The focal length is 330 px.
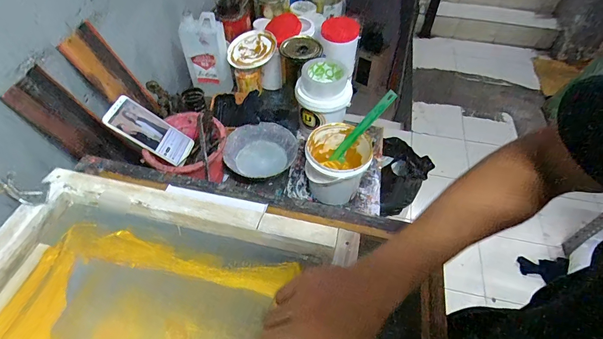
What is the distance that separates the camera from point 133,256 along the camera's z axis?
45.1cm

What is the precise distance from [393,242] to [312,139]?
342 mm

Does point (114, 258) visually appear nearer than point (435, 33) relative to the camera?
Yes

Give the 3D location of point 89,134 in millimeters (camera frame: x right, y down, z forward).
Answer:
(-385, -64, 605)

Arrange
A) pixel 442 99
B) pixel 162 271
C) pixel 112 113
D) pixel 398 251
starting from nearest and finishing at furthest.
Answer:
pixel 398 251
pixel 162 271
pixel 112 113
pixel 442 99

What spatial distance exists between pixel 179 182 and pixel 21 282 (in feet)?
0.763

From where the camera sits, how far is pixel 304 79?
0.712 metres

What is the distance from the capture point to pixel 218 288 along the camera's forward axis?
1.414ft

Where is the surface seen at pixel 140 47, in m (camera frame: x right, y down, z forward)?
(-0.446, -0.340, 0.921)

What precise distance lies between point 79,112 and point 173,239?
12.85 inches

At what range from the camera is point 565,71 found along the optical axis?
2.180 meters

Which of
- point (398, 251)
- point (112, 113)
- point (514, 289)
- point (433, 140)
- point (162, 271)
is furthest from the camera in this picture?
point (433, 140)

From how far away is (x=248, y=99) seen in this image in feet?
2.718

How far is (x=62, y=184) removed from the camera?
475 mm

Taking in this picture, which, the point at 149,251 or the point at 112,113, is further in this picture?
the point at 112,113

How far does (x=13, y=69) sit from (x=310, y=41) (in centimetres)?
58.2

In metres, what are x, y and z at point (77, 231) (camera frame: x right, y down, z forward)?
(-0.317, 0.087, 0.469)

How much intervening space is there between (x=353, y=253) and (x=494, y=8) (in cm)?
231.4

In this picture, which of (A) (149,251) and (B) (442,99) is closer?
(A) (149,251)

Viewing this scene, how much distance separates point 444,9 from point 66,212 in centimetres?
272.2

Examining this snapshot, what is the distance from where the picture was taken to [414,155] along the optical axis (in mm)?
1463

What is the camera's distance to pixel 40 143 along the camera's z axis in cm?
60.8

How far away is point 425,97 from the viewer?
2529 mm
